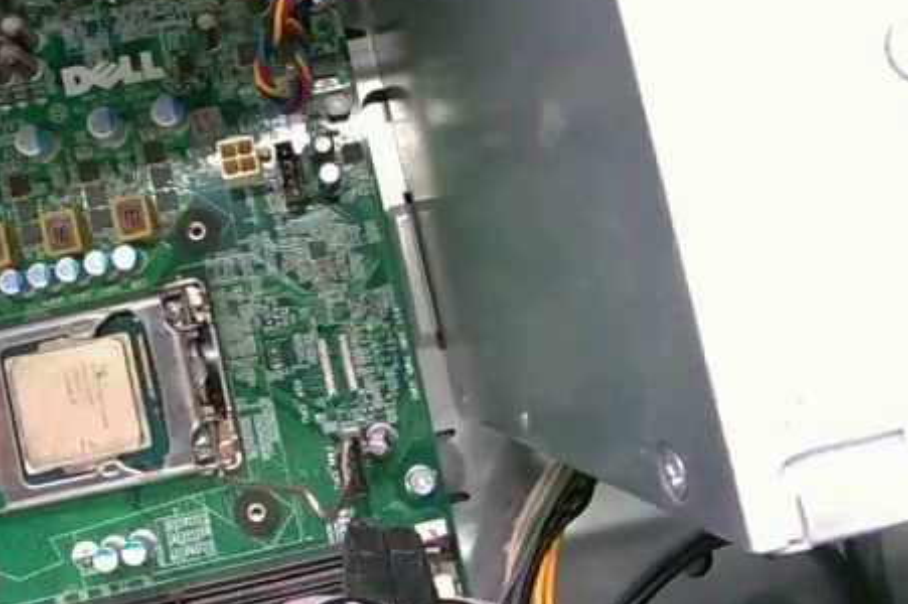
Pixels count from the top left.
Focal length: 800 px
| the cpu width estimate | 3 cm |
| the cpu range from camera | 20 cm |
